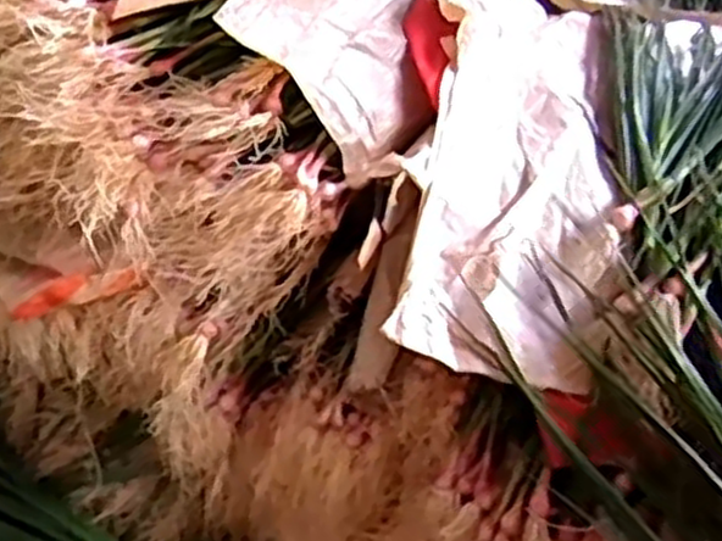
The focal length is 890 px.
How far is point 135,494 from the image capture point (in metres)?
0.876

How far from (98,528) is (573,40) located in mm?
662

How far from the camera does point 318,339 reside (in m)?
0.752

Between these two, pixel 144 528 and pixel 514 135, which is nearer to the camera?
pixel 514 135

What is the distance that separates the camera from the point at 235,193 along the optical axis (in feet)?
2.212

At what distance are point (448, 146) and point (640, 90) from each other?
8.22 inches

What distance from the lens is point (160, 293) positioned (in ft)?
2.309

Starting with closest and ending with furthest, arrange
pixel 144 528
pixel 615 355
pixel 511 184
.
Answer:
pixel 615 355, pixel 511 184, pixel 144 528

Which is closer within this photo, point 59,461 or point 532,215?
point 532,215

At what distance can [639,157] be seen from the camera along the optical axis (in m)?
0.714

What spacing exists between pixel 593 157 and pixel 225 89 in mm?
297

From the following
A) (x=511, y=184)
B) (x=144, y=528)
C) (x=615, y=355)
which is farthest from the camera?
(x=144, y=528)

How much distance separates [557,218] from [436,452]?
0.200 metres

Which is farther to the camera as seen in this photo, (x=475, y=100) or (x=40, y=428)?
(x=40, y=428)

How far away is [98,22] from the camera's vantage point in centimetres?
67.4

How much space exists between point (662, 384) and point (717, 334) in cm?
5.3

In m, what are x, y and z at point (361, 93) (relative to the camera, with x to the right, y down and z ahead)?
(0.000, -0.144, 0.709)

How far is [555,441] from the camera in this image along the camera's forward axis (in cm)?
60.0

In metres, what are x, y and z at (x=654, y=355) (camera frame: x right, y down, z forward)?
(0.188, 0.053, 0.586)

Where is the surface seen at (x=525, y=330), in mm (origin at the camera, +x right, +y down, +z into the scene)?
(115, 41, 638)

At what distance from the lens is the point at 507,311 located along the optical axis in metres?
0.640

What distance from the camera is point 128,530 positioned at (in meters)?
0.890

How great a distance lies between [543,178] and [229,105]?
0.251 metres
